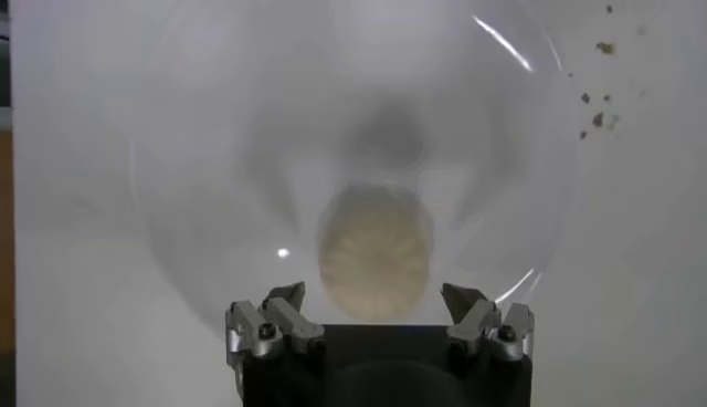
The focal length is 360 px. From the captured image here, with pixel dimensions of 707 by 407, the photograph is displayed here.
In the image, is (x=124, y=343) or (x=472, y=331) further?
(x=124, y=343)

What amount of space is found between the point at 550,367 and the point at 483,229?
13.4cm

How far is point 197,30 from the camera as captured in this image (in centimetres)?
24.6

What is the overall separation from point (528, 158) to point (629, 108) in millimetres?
99

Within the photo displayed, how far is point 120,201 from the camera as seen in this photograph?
0.881 feet

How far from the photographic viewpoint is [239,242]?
0.906 ft

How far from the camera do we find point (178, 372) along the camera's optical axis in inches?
11.06

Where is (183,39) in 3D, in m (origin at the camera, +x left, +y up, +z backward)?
(0.120, 0.114, -0.247)

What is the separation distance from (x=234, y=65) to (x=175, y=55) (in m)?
0.040

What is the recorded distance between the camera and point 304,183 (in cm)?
27.3

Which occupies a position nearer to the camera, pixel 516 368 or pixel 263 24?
pixel 516 368

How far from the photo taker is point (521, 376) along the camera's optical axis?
139 mm

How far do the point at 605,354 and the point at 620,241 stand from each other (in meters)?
0.096

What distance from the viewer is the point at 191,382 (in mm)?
282

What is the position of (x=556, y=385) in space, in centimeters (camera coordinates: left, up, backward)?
(-16.7, -15.2, -30.2)

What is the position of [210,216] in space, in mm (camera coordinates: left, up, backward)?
(111, -8, -272)

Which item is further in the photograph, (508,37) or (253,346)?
(508,37)

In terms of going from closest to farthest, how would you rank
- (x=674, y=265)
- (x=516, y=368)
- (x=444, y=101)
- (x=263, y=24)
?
1. (x=516, y=368)
2. (x=263, y=24)
3. (x=444, y=101)
4. (x=674, y=265)

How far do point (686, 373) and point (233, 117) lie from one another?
1.399ft

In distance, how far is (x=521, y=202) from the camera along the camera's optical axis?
0.908ft

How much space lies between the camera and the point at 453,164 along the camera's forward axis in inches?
11.01

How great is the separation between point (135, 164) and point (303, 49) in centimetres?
14.9

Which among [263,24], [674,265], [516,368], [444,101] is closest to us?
[516,368]
